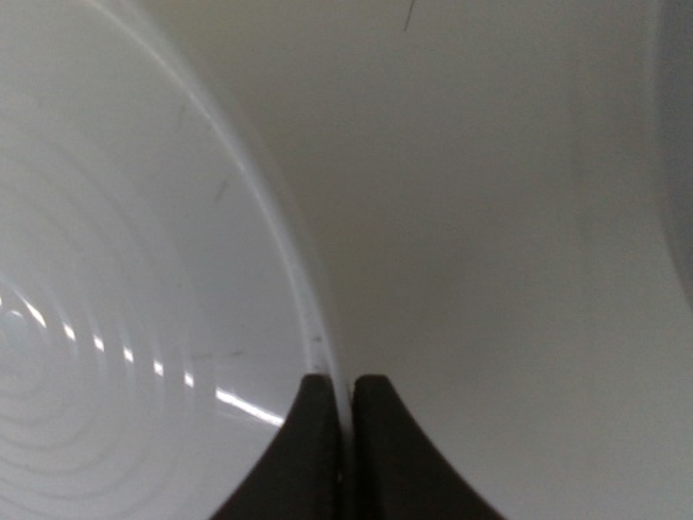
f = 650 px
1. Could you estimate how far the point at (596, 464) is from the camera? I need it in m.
0.144 m
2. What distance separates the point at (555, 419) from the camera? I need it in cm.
14.4 cm
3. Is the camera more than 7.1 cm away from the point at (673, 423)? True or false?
true
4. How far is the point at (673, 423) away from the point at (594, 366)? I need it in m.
0.019 m
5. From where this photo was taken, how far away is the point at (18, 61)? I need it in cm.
12.5 cm
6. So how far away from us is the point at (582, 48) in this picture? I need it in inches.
5.1 in
